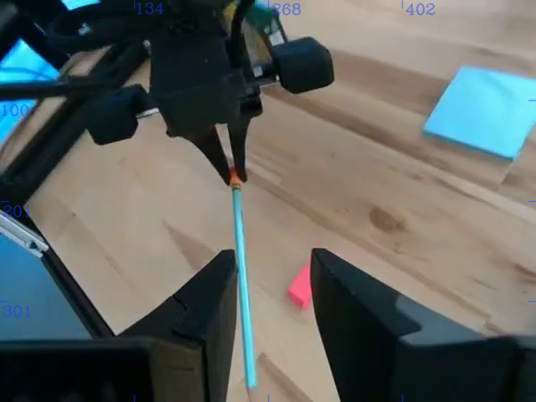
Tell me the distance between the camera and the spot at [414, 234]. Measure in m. 0.309 m
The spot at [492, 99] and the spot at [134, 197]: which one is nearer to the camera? The spot at [492, 99]
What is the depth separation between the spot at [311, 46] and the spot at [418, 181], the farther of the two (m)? 0.051 m
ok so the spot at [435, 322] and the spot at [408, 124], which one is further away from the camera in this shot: The spot at [408, 124]
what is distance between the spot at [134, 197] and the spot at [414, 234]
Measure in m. 0.318 m
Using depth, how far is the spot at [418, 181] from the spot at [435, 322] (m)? 0.283 m
